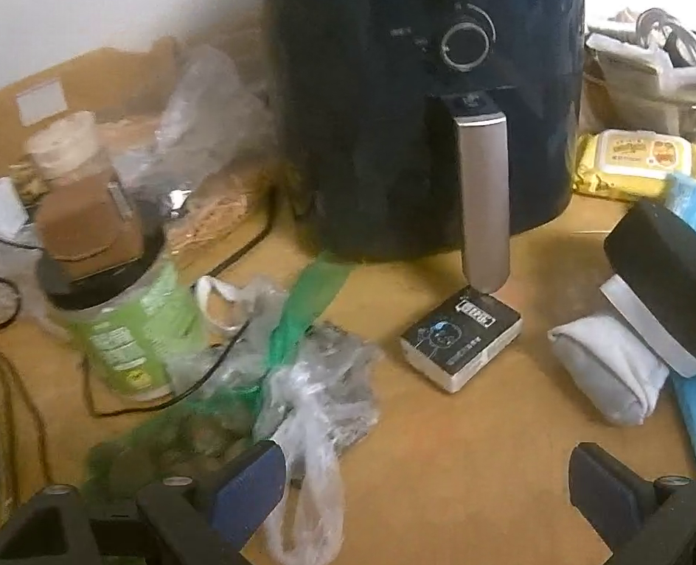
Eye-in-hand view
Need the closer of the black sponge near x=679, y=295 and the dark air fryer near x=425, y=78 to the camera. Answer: The black sponge is closer.
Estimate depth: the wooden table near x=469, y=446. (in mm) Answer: 317 mm or so.
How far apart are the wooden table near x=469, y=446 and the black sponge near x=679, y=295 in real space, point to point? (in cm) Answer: About 15.7 cm apart.
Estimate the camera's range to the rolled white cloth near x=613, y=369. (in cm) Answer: Estimated at 29.6 cm.
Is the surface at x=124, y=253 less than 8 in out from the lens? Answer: no
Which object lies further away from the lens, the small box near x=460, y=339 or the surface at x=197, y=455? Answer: The small box near x=460, y=339 lies farther out.
